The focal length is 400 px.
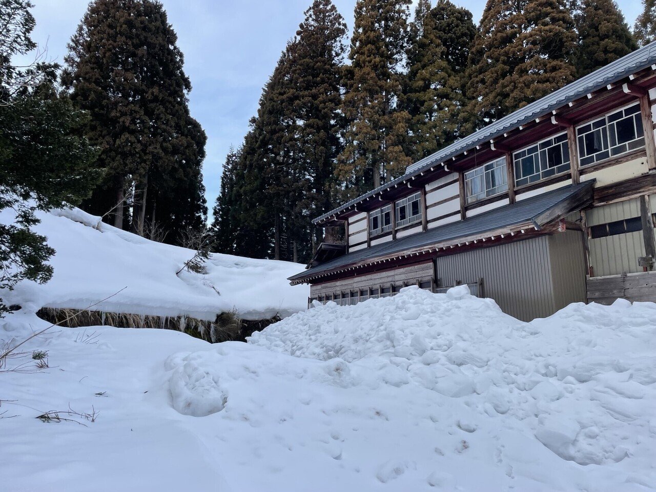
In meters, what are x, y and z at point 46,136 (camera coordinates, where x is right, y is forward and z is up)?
(-5.42, 7.78, 2.11)

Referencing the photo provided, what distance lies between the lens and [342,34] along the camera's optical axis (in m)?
32.3

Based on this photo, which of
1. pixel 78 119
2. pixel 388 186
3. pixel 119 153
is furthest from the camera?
pixel 119 153

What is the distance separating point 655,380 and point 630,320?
1.55 m

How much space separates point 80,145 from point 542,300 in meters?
10.4

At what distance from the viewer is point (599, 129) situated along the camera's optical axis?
31.8 ft

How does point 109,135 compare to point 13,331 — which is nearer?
point 13,331

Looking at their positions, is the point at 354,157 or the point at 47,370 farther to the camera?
the point at 354,157

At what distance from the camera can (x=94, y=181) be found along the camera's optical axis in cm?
865

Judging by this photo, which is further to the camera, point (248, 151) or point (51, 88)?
point (248, 151)

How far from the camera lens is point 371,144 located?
86.2 ft

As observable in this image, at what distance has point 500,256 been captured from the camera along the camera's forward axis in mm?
10273

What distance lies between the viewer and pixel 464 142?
50.2ft

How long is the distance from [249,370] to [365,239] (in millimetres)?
13737

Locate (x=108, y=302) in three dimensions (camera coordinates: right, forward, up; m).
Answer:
(-7.43, 13.72, -1.92)

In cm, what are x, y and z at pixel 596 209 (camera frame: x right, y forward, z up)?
(628, 945, 84)

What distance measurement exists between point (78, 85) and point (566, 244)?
27421 millimetres

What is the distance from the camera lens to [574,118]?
10.2m

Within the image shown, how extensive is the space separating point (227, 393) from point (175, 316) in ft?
38.7

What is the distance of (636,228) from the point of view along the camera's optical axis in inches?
343

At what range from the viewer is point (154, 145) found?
82.1 ft

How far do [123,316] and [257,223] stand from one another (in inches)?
733

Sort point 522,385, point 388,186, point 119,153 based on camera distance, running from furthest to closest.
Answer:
point 119,153, point 388,186, point 522,385
